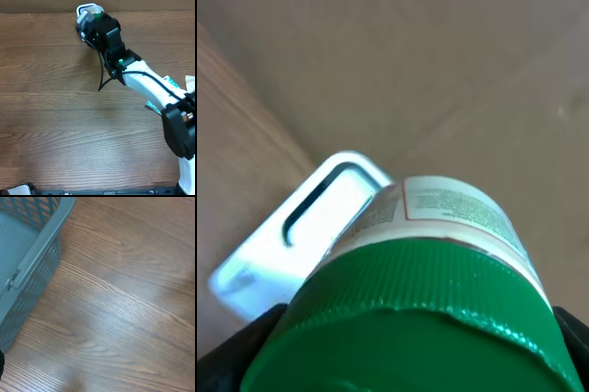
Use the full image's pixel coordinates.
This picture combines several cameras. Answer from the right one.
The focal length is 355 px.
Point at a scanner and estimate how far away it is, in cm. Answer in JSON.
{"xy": [283, 261], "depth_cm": 21.8}
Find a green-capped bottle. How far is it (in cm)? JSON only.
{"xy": [446, 207], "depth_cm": 9.4}
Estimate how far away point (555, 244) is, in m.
0.29
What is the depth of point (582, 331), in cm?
7.5
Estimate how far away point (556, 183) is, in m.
0.27
